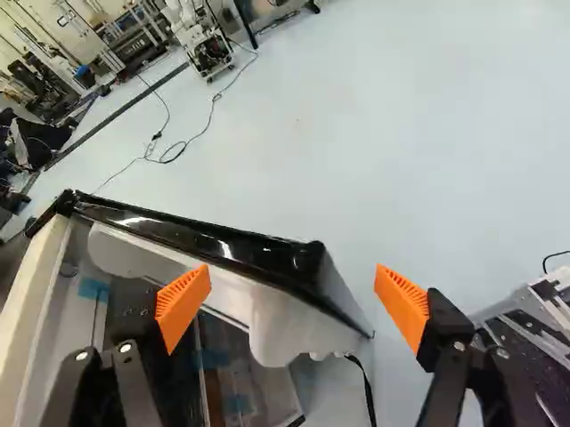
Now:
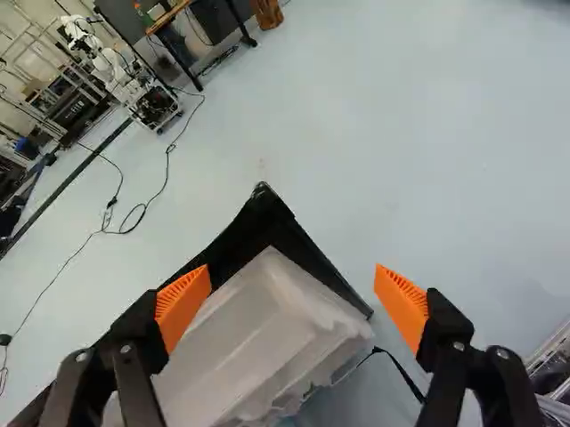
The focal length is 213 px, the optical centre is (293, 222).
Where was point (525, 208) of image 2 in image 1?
[526, 199]
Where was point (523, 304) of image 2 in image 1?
[495, 274]
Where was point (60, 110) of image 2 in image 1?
[122, 45]
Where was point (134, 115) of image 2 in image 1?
[191, 60]
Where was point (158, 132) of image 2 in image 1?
[208, 81]
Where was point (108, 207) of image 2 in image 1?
[152, 139]
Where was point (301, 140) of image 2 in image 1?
[339, 108]
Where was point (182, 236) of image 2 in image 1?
[213, 173]
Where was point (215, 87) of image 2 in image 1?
[271, 47]
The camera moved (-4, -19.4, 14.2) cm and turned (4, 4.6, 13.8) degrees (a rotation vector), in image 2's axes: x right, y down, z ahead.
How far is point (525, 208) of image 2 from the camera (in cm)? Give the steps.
In image 1: (526, 199)
Lens distortion: too large to triangulate
Depth ~ 77.8 cm
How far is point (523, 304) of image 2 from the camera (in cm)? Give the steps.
In image 1: (495, 274)
Lens distortion: too large to triangulate
Depth ~ 66.1 cm
